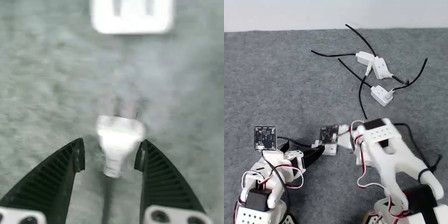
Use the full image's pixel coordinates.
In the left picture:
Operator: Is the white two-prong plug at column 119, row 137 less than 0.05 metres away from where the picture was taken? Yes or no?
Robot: No
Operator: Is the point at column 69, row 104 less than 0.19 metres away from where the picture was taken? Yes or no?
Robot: Yes
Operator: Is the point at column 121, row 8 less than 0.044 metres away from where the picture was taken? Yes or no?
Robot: No
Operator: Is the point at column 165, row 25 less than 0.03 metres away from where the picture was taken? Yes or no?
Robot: No
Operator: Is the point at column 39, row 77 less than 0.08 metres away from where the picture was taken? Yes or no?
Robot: No
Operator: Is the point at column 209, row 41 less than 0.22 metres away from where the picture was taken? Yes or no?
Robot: Yes
